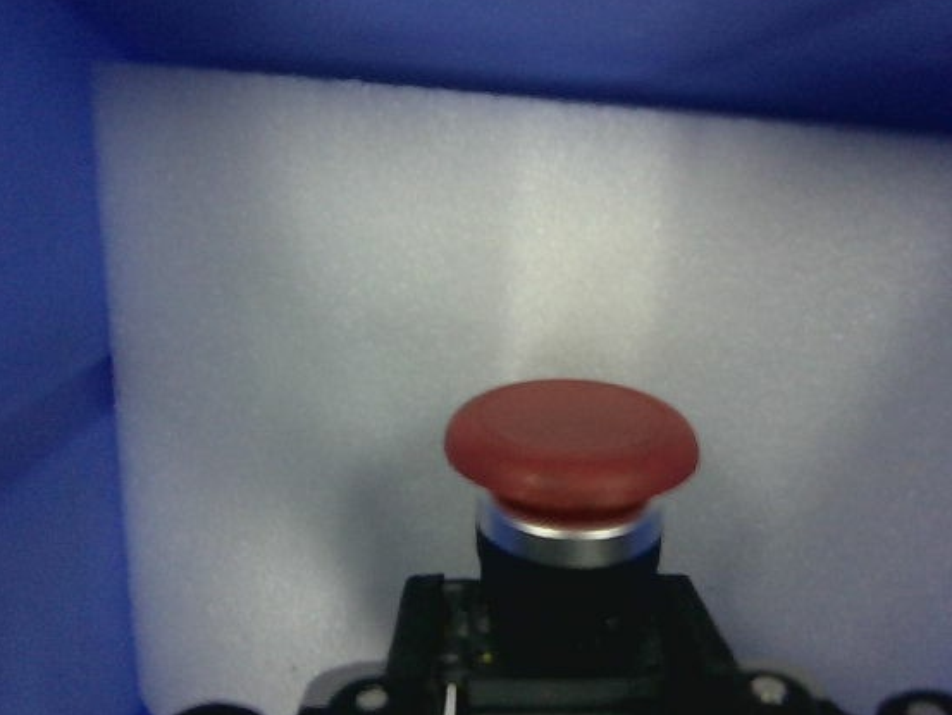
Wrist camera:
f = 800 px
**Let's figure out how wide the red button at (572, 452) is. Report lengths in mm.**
39 mm

